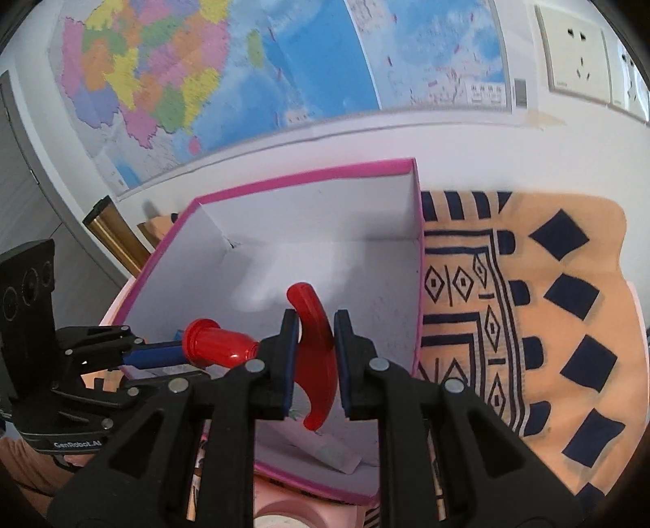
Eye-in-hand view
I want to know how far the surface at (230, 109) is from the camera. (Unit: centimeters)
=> 25.9 centimeters
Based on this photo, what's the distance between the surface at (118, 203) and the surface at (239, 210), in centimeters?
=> 61.2 centimeters
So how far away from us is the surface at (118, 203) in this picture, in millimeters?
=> 603 millimeters
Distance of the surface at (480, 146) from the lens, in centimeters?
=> 18.7 centimeters
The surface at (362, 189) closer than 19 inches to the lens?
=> yes
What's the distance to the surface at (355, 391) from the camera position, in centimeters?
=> 7.1 centimeters
